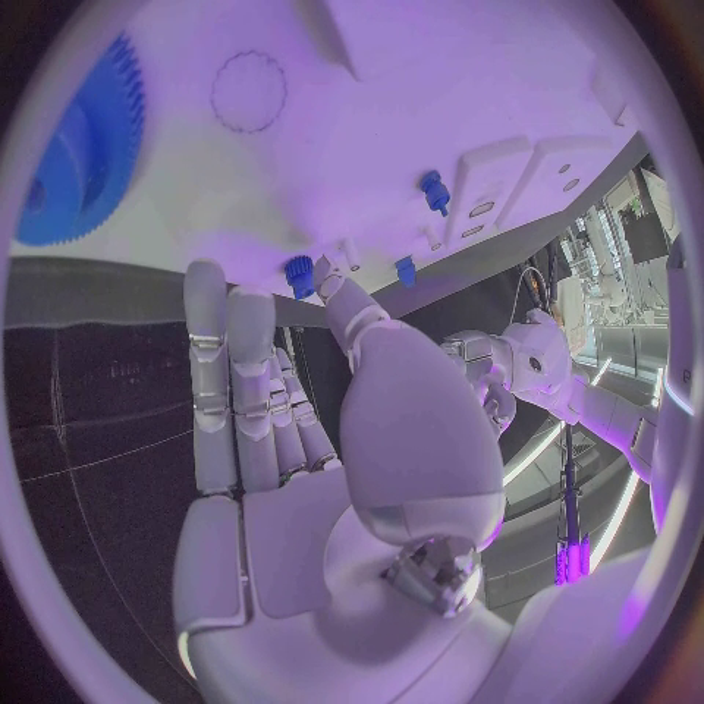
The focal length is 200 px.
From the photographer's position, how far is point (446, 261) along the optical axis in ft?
0.851

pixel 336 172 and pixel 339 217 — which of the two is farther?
pixel 339 217

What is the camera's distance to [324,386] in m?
1.015

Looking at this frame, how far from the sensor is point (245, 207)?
7.8 centimetres

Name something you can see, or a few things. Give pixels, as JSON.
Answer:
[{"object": "blue gear", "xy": [82, 147]}]

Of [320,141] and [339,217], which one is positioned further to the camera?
[339,217]

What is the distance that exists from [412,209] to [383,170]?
1.88 inches

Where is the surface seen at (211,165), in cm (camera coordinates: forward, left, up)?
(5.1, 5.0, 5.6)

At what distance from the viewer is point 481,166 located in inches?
3.25

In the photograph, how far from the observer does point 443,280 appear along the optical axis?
0.367 meters

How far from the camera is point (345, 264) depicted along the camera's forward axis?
0.559 ft

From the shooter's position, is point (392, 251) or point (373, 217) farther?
point (392, 251)

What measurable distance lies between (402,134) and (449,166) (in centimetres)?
4.5

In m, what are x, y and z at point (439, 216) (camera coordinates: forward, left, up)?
(0.141, -0.079, 0.091)

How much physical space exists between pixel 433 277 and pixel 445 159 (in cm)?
25.8

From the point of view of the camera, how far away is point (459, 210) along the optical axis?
124 mm

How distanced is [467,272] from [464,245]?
0.179 m

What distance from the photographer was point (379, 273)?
0.730 ft
